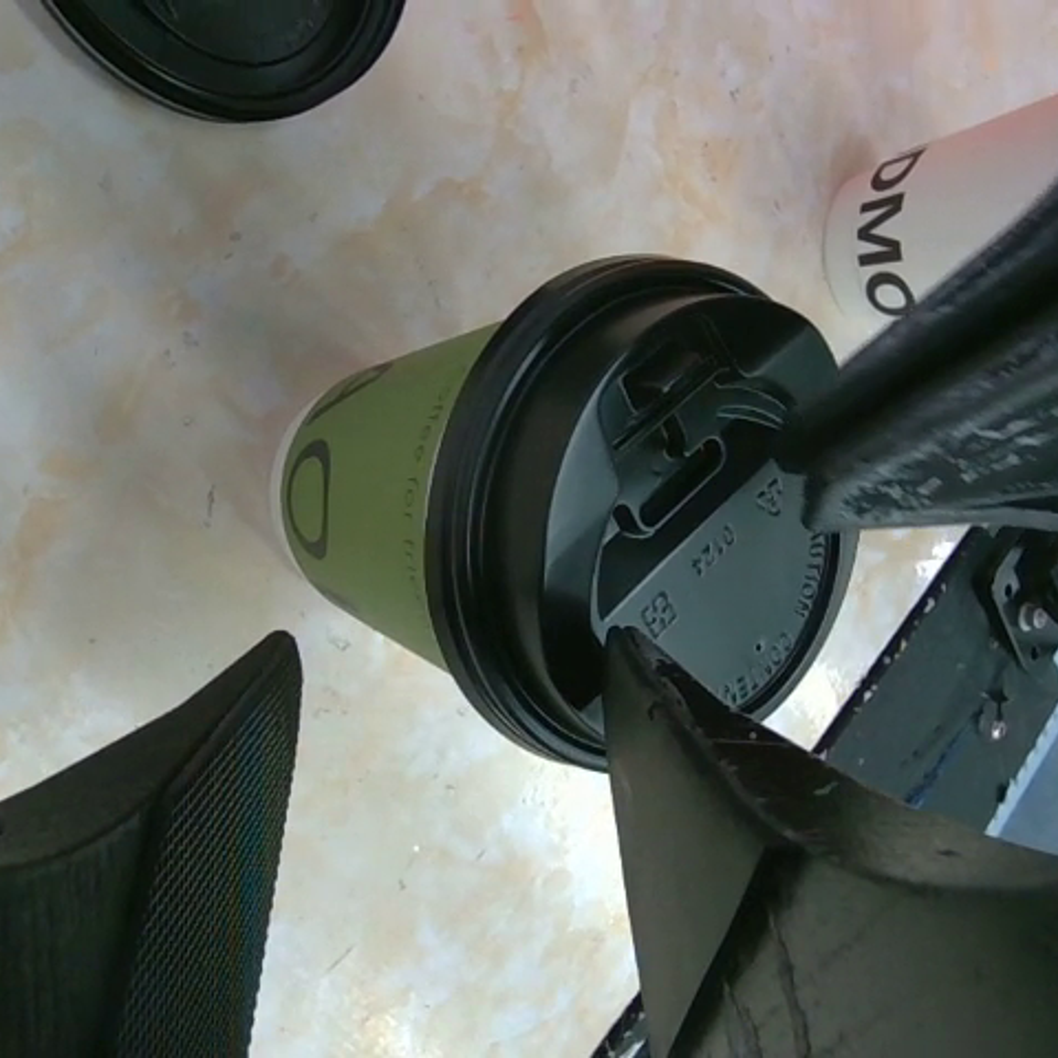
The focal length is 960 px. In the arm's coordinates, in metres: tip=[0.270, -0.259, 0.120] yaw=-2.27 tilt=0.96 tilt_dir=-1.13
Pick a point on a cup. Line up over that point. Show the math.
Cup: pixel (371, 497)
Where the gripper would land: (449, 652)
Gap right in the image ≈ -0.001 m
Gap up in the image ≈ 0.024 m
Image right, in the arm's axes = (cos(yaw), sin(yaw)) = (cos(-2.27), sin(-2.27)) = (-0.644, -0.765)
Image up, in the arm's axes = (-sin(yaw), cos(yaw)) = (0.765, -0.644)
Move = gap right * image right + gap up * image up = -0.001 * (-0.644, -0.765) + 0.024 * (0.765, -0.644) = (0.019, -0.015) m
Goal = tip + move = (0.270, -0.259) + (0.019, -0.015) = (0.289, -0.274) m
Distance to move = sqrt(0.019^2 + (-0.015)^2) = 0.024 m
Lined up before the move (within 0.02 m)? 0.024 >= 0.02, so no
